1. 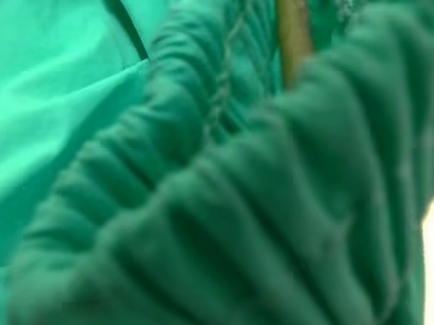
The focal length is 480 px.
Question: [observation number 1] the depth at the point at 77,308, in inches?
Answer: It's about 2.6 inches away.

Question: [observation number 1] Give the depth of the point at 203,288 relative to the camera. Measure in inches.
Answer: Roughly 2.6 inches from the viewpoint.

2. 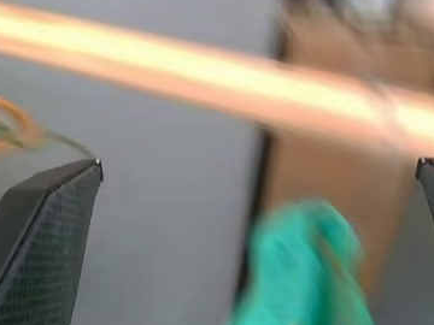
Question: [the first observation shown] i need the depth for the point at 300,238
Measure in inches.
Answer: 2.7 inches.

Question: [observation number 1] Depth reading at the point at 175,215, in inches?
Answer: The point at 175,215 sits about 2.6 inches away.

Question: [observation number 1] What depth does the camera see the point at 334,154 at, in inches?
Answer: Somewhere near 2.9 inches.

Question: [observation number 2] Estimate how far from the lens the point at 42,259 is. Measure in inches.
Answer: The depth is 2.9 inches.

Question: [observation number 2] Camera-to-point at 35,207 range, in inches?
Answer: It's 2.9 inches away.

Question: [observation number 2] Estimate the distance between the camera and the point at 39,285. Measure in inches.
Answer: About 2.9 inches.

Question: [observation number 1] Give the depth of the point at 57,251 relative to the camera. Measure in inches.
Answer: Depth: 3.2 inches.

